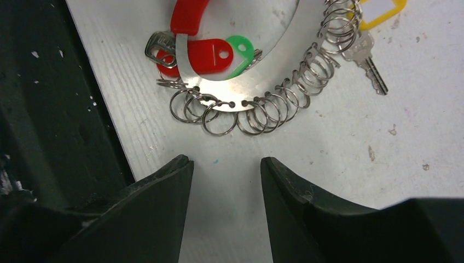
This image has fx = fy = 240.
1. Which way in the image should the yellow-tagged key at (381, 15) be dragged so it ends up nearer the red-tagged key at (210, 51), right or left?
left
2. To make space for a caption beside the red-tagged key at (210, 51), away from the yellow-tagged key at (381, 15), should the image be padded on the right or left edge?
left
3. A person stands across from the camera looking straight at it. To that person, is the green tag at (241, 44) on the right or left side of the silver key at (358, 54)?
right
4. Which side edge, right or left, would the silver key at (358, 54) leave the frame through if it took the longest horizontal path out?
left
